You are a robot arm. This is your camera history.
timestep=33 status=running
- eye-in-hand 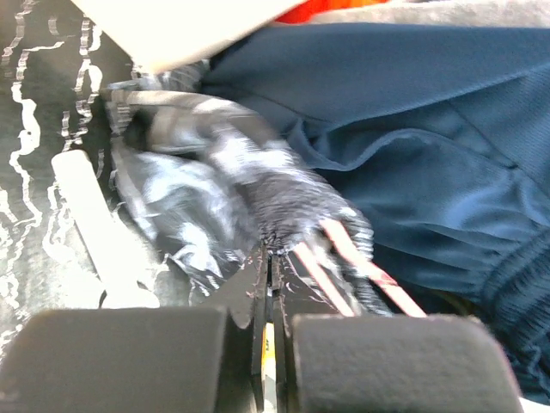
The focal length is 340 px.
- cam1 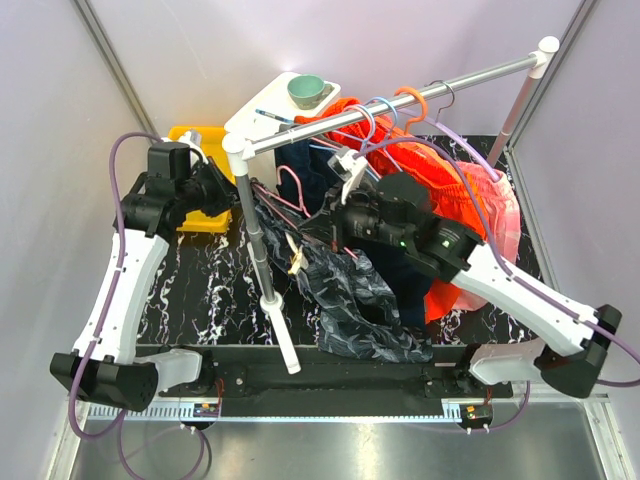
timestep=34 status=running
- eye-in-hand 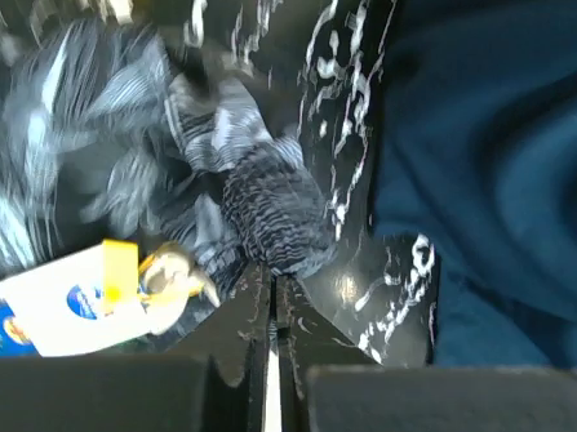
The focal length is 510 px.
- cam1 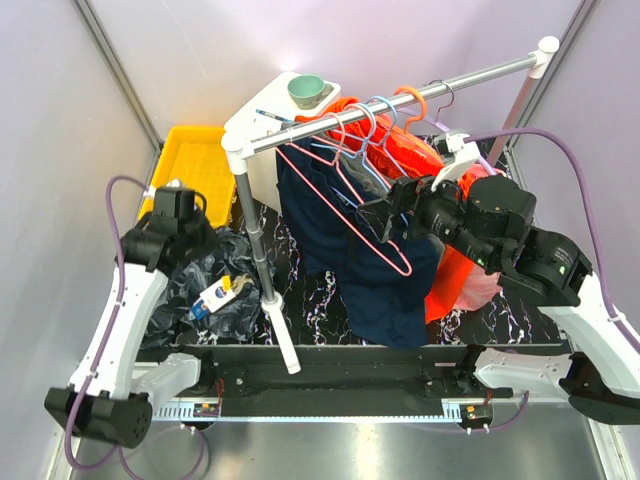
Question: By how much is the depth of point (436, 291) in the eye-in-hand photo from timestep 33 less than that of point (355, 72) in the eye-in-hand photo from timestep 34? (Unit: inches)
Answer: 5.6 inches

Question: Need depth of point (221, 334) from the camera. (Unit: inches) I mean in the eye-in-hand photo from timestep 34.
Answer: ~3.6 inches

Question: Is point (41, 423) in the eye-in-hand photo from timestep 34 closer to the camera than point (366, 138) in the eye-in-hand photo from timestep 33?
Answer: Yes

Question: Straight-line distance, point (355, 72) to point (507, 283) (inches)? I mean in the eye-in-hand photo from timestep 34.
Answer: ~8.0 inches

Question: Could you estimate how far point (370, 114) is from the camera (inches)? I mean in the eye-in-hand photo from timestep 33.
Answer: ~6.3 inches

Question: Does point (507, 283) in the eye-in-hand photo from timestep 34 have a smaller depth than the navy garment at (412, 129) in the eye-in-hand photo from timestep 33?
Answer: No

